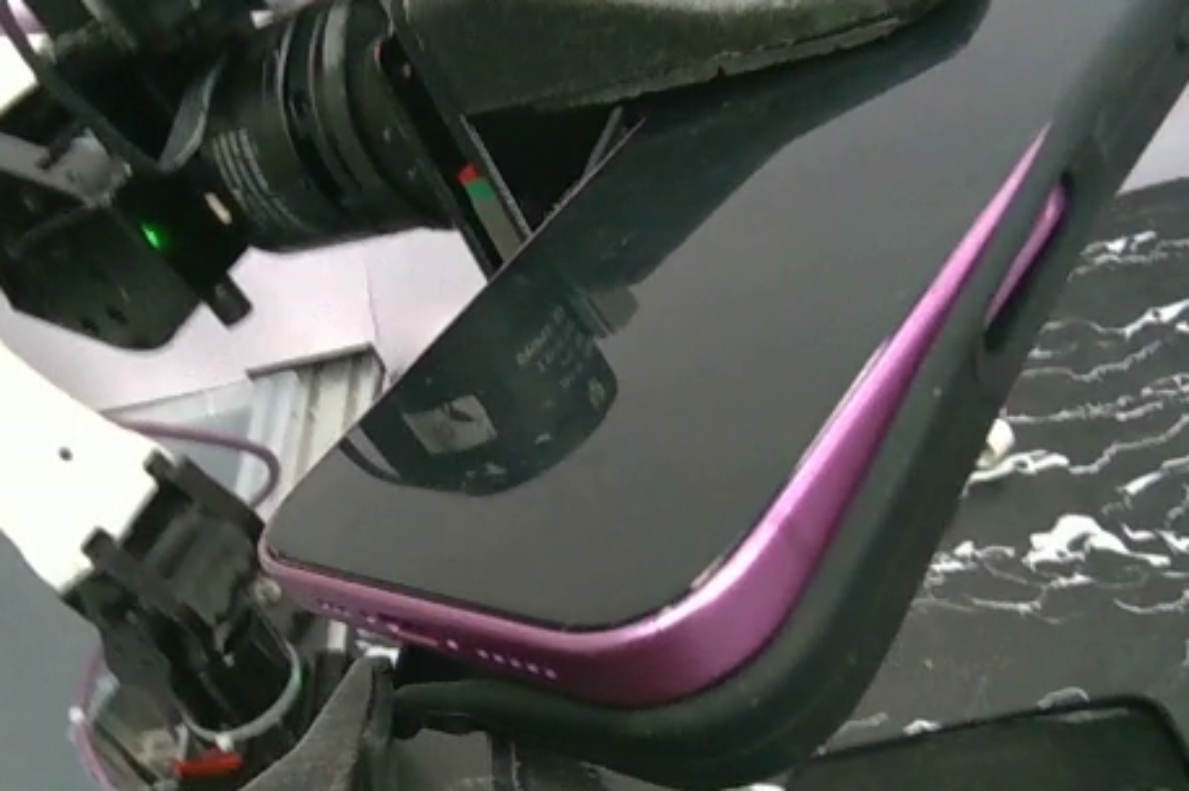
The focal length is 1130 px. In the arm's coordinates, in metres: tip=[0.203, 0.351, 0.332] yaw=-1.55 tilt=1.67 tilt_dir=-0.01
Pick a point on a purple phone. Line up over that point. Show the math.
Purple phone: at (565, 519)
Spot straight below the gripper: (450, 688)
Error right in the picture ≈ 0.026 m
Error up in the picture ≈ -0.020 m (as if seen from straight overhead; perspective puts the point's pixel above the landing spot)
Picture right, in the arm's axes = (cos(yaw), sin(yaw)) = (cos(-1.55), sin(-1.55)) = (0.021, -1.000)
Picture up, in the arm's axes = (-sin(yaw), cos(yaw)) = (1.000, 0.021)
Move = error right × picture right + error up × picture up = 0.026 × (0.021, -1.000) + (-0.020) × (1.000, 0.021) = (-0.019, -0.026) m
Goal = tip + move = (0.203, 0.351) + (-0.019, -0.026) = (0.184, 0.325) m
Length of the move = √((-0.019)² + (-0.026)²) = 0.032 m
Already lined up (within 0.02 m)? 0.032 ≥ 0.02, so no
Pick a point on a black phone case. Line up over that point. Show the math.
Black phone case: at (1055, 779)
Spot straight below the gripper: (450, 688)
Error right in the picture ≈ 0.147 m
Error up in the picture ≈ 0.155 m (as if seen from straight overhead; perspective puts the point's pixel below the landing spot)
Picture right, in the arm's axes = (cos(yaw), sin(yaw)) = (cos(-1.55), sin(-1.55)) = (0.021, -1.000)
Picture up, in the arm's axes = (-sin(yaw), cos(yaw)) = (1.000, 0.021)
Move = error right × picture right + error up × picture up = 0.147 × (0.021, -1.000) + 0.155 × (1.000, 0.021) = (0.158, -0.144) m
Goal = tip + move = (0.203, 0.351) + (0.158, -0.144) = (0.361, 0.207) m
Length of the move = √(0.158² + (-0.144)²) = 0.214 m
Already lined up (within 0.02 m)? 0.214 ≥ 0.02, so no
